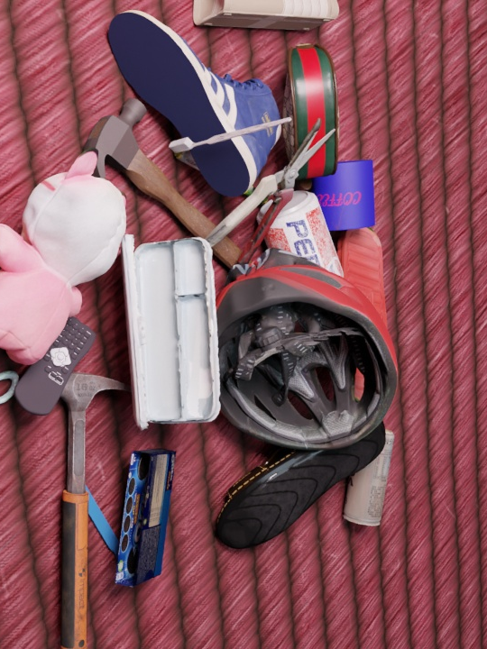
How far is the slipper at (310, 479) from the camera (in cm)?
109.0
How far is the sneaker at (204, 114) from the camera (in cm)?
92.9
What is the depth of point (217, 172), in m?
0.990
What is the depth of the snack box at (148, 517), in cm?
95.7
